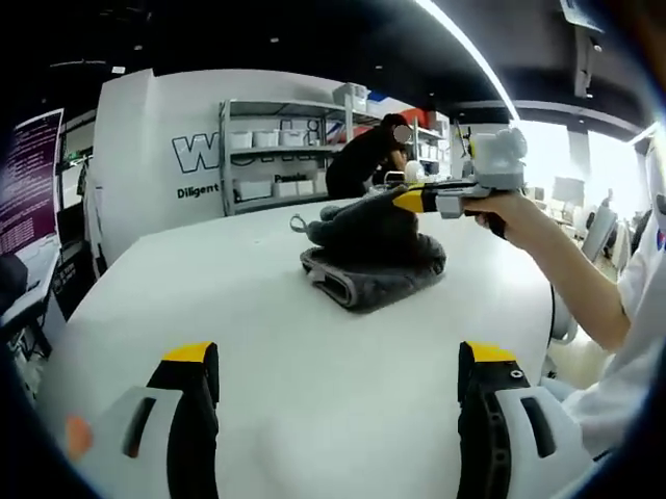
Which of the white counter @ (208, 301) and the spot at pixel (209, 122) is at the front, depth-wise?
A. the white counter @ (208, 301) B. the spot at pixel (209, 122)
A.
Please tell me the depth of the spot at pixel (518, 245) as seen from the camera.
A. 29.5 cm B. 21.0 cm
B.
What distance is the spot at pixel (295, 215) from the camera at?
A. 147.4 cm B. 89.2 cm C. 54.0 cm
B.
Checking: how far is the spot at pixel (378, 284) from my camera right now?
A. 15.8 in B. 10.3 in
B.
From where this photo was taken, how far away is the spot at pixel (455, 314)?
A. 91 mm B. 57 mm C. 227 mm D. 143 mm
C.
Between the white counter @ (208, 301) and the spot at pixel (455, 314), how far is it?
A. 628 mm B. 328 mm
B.
